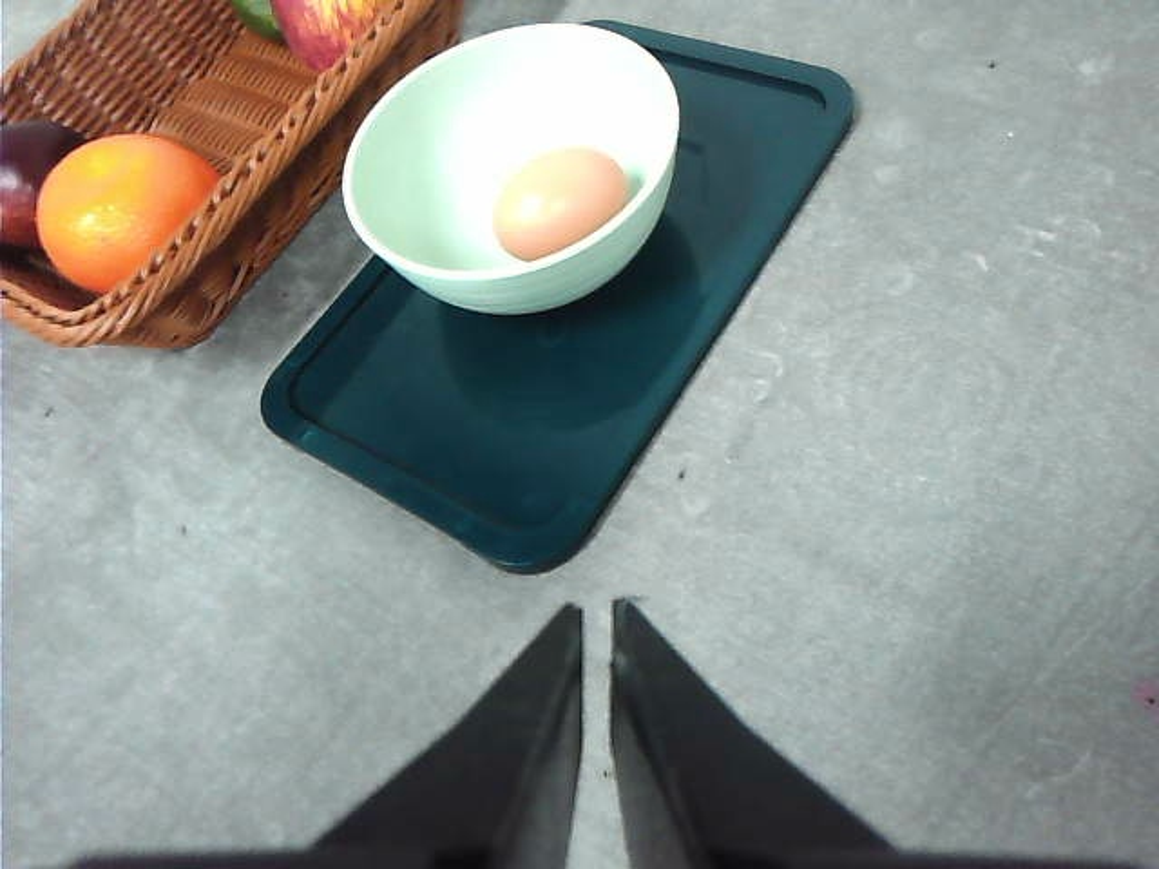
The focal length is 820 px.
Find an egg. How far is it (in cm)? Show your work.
Pixel: (558, 203)
Opposite edges: (499, 238), (615, 161)
Apparent span = √((615 − 499)² + (238 − 161)²) = 139 px
Actual span ≈ 5.6 cm
Distance = focal length × actual span ÷ apparent span = 820 × 5.6 ÷ 139 = 33.0 cm
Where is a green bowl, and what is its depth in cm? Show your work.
Pixel: (437, 165)
Opposite edges: (344, 169), (674, 169)
Apparent span = 674 − 344 = 330 px
Actual span ≈ 12.8 cm
Distance = focal length × actual span ÷ apparent span = 820 × 12.8 ÷ 330 = 31.8 cm
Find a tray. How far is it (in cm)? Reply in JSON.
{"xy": [544, 435], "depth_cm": 31.9}
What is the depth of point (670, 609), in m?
0.282
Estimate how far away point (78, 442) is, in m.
0.371
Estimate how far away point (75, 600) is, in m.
0.332
